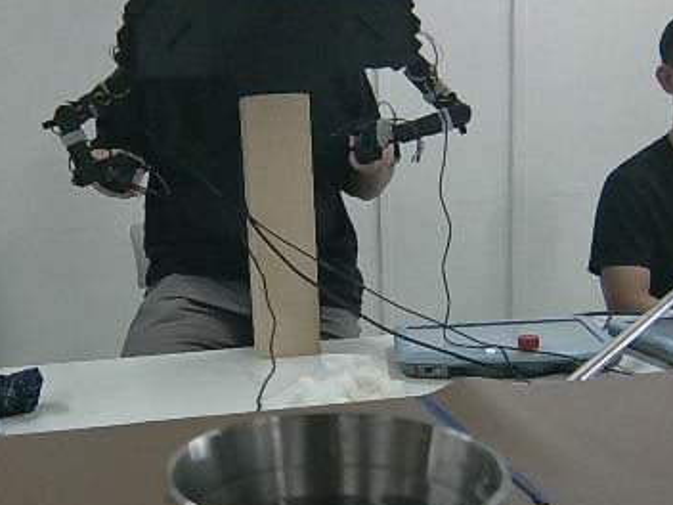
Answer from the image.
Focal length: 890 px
Which is farther from the spot the photo was taken from, the spot at pixel (x=473, y=444) or the spot at pixel (x=266, y=356)?

The spot at pixel (x=266, y=356).

what is distance of the spot at pixel (x=138, y=349) to the camera
I need it in meters. No need to be exact.

1.5 meters.

What distance is the spot at pixel (x=165, y=314) from the camera at in meters? No need to be exact.

1.5 meters.

